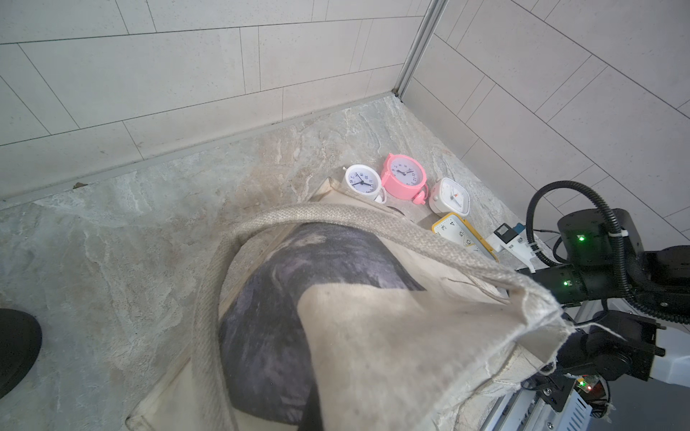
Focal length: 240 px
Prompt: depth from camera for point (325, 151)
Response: 23.6 in

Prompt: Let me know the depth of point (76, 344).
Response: 12.6 in

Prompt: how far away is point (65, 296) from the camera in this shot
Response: 13.4 in

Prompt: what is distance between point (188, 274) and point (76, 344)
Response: 5.8 in

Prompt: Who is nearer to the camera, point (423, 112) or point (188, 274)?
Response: point (188, 274)

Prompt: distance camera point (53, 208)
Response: 15.4 in

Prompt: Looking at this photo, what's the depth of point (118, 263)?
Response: 14.8 in

